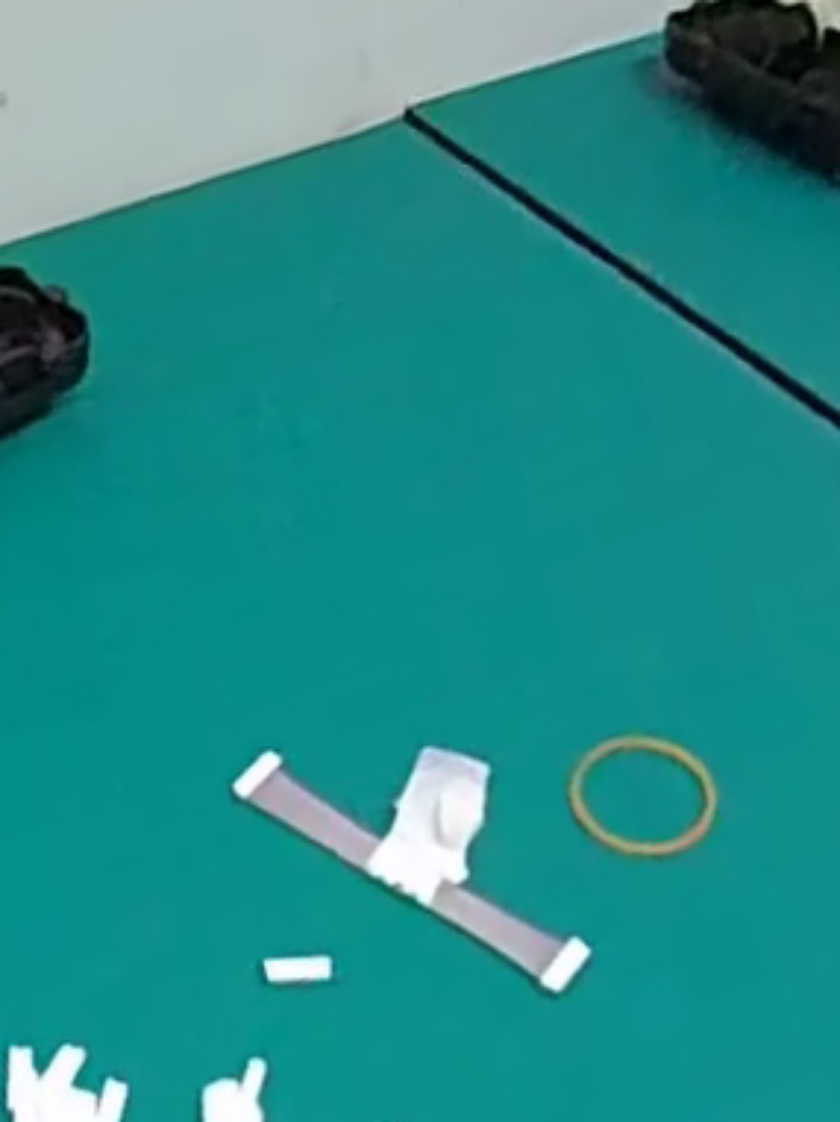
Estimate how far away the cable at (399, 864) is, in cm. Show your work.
Endpoints: (257, 756), (588, 962)
Physical size ~ 8.8 cm
Size in the image = sqrt((588 - 257)**2 + (962 - 756)**2) = 390 px
Focal length ~ 1770 px
Distance from the camera = focal length * physical size / size in the image = 1770 * 8.8 / 390 = 39.9 cm
